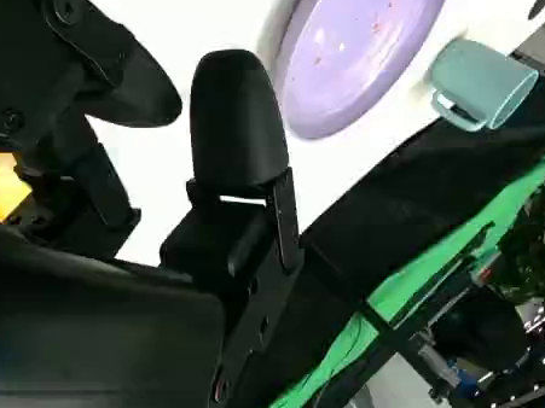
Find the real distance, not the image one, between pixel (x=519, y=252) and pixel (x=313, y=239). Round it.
3.07 meters.
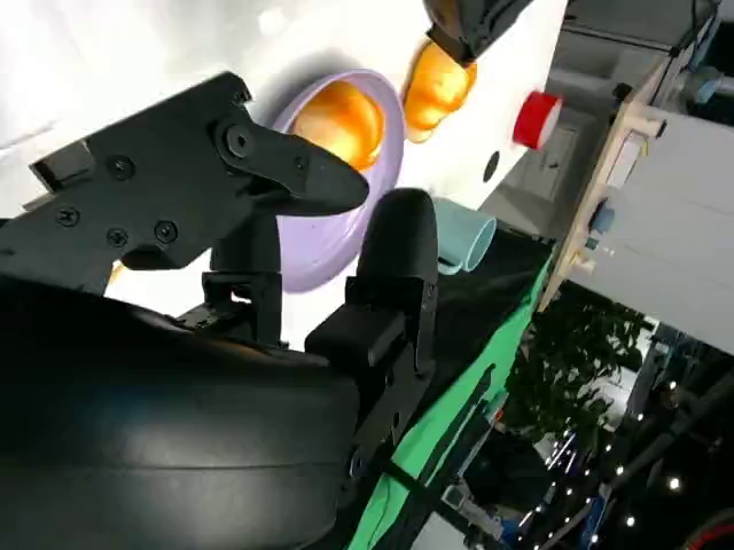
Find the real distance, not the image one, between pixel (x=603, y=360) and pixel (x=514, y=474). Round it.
1.03 meters.
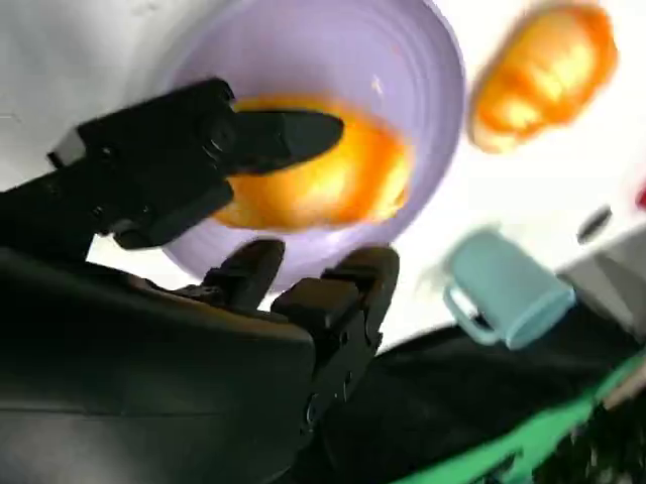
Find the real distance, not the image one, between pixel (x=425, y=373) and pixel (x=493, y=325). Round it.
0.43 meters.
